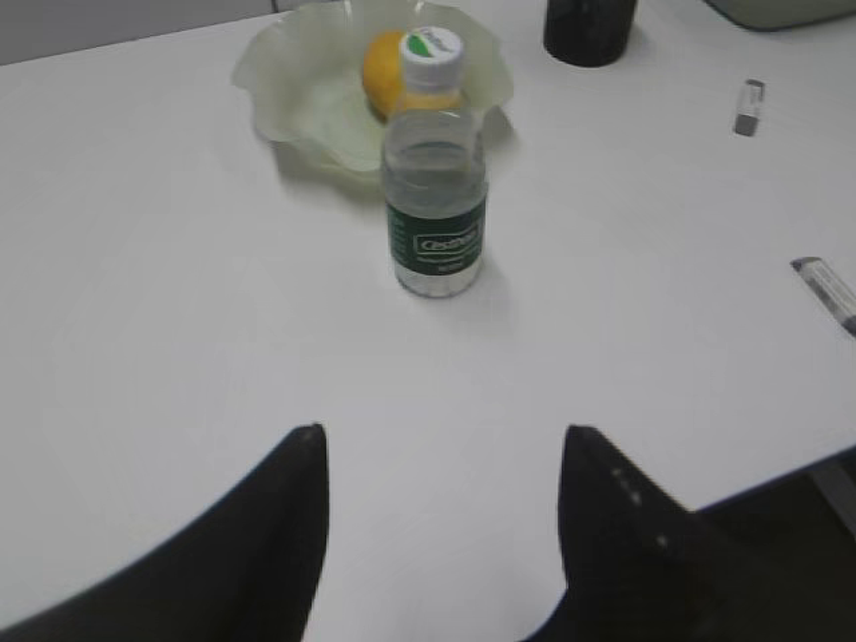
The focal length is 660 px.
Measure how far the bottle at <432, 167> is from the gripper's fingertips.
It's 25.1 cm.

